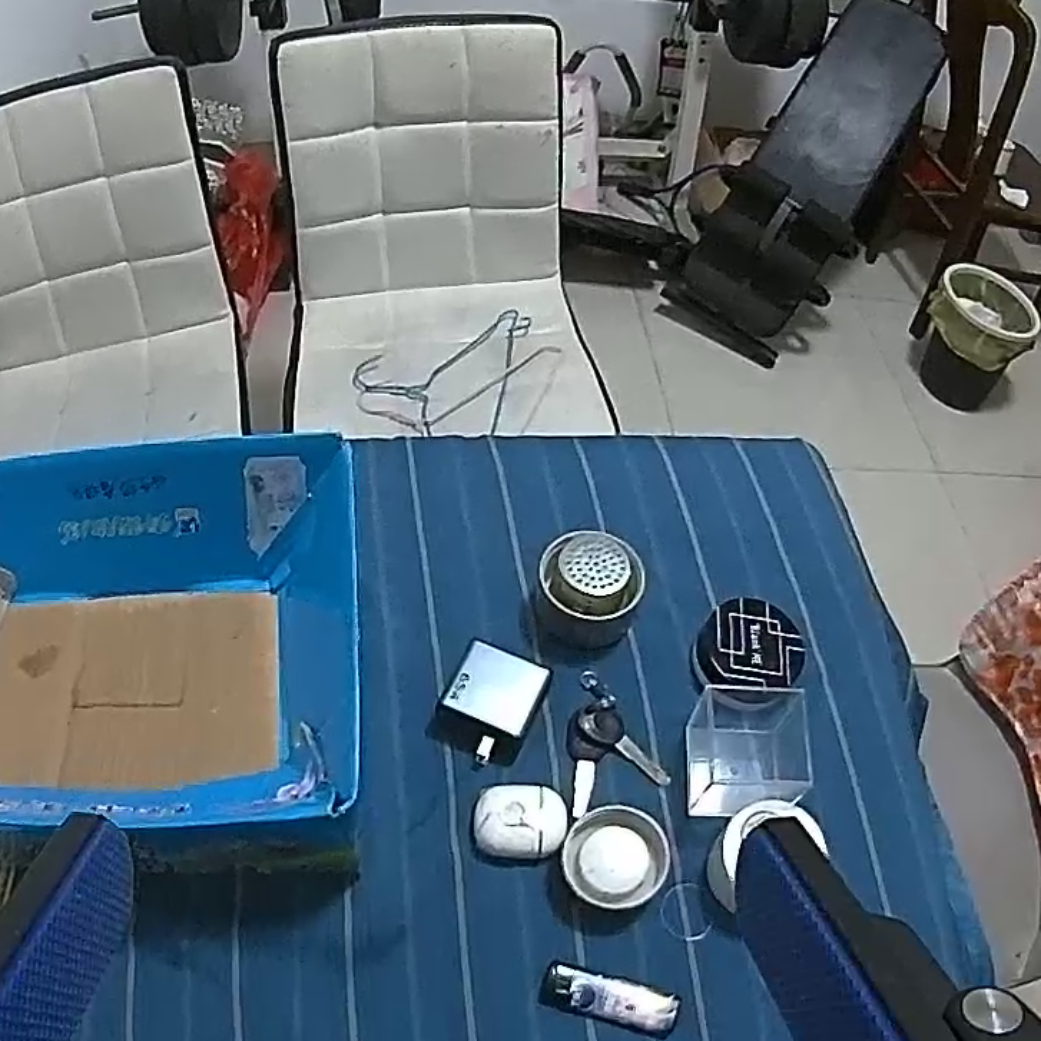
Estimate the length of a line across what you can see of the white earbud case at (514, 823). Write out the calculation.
Actual size ~ 5.8 cm
Edges: (471, 823), (567, 823)
Apparent size = 567 - 471 = 96 px
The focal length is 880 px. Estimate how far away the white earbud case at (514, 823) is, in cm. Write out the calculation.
Distance from the camera = focal length * actual size / apparent size = 880 * 5.8 / 96 = 53.2 cm
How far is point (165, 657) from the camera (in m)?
0.598
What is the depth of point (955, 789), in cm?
82.4
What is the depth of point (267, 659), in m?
0.591
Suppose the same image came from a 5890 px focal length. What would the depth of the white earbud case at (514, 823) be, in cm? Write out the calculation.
Distance from the camera = focal length * actual size / apparent size = 5890 * 5.8 / 96 = 355.9 cm
